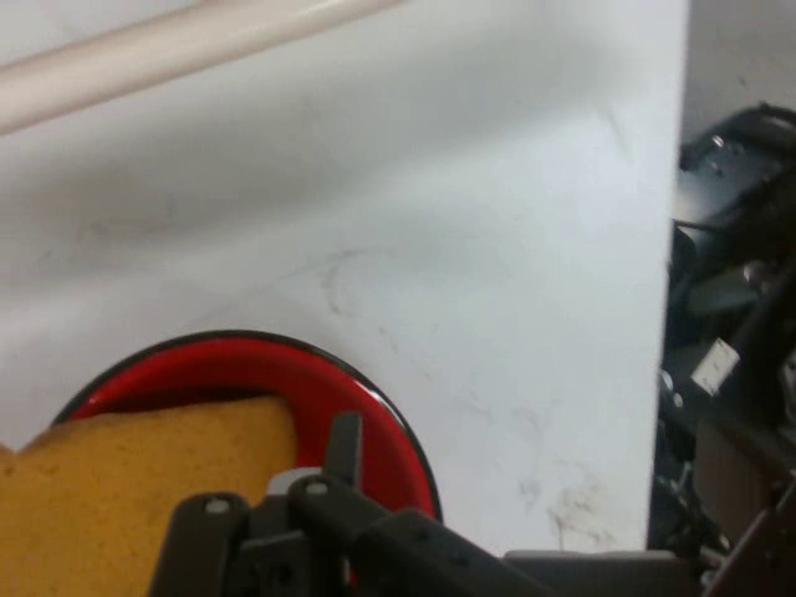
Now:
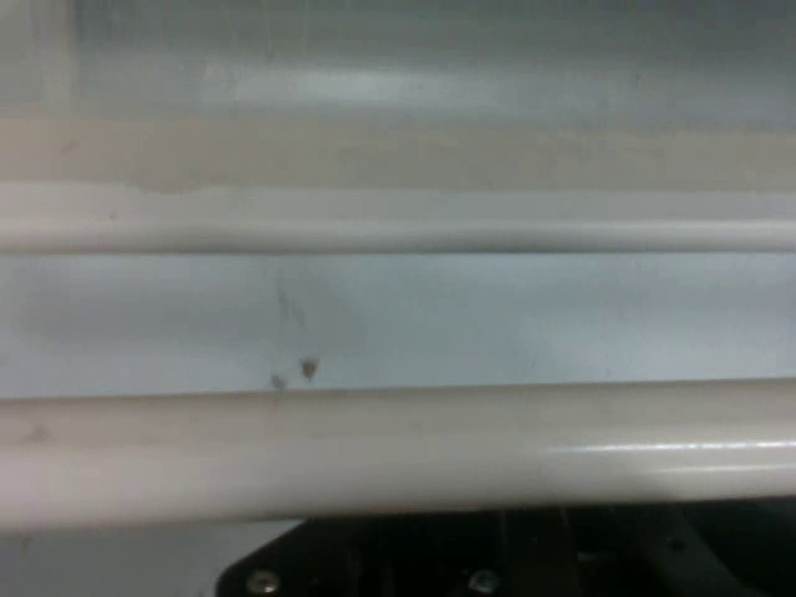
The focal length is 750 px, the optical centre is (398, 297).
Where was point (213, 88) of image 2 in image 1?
out of view
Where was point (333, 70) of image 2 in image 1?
out of view
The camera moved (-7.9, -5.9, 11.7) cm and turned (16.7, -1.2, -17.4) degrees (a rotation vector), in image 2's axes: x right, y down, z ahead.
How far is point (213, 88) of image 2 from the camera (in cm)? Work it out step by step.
Same point in image 1: out of view, so can't triangulate
Depth by eye ≈ 31.4 cm
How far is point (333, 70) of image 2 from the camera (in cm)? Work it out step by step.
Same point in image 1: out of view, so can't triangulate
Depth by eye ≈ 32.4 cm
